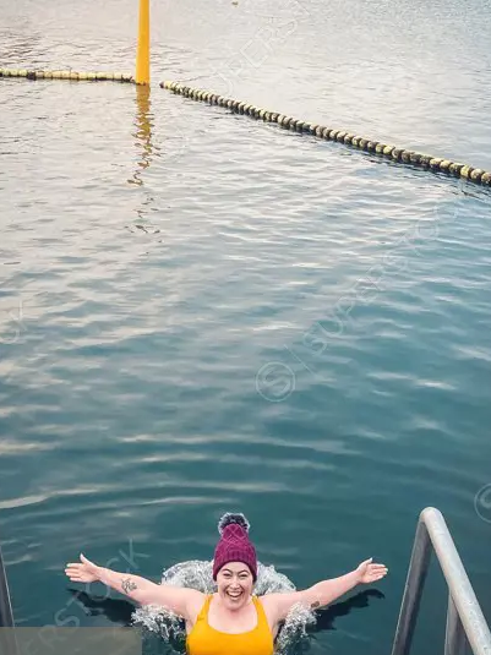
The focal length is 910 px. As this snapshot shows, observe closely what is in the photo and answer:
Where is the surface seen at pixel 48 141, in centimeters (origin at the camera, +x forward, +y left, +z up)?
(2247, 496, 469)

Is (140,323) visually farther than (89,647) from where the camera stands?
Yes

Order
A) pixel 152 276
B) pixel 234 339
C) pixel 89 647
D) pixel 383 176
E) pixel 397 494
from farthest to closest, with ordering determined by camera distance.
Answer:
1. pixel 383 176
2. pixel 152 276
3. pixel 234 339
4. pixel 397 494
5. pixel 89 647

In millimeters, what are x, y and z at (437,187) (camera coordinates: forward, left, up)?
(19517, -4113, 3003)

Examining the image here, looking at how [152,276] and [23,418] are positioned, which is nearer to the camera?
[23,418]

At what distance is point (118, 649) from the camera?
22.4 ft

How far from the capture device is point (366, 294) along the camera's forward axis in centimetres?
1345

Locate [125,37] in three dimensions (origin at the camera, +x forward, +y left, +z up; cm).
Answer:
(4744, 639, 1545)

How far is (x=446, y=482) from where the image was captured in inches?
354

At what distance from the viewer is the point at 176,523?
8.25 m

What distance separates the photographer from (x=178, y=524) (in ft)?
27.0

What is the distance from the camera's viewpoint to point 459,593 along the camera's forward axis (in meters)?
3.51

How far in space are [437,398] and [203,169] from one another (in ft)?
36.5

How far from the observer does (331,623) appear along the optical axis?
7.26 m

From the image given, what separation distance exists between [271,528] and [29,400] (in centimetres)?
339

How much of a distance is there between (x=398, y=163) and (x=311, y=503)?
14.3 meters

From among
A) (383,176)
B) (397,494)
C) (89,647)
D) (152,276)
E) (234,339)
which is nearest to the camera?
(89,647)

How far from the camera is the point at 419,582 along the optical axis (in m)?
4.37

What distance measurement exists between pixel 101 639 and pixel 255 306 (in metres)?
6.65

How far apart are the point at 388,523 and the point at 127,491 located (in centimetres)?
244

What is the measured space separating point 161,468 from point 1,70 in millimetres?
27278

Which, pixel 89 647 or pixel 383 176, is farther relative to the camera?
pixel 383 176

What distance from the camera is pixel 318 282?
1383 cm
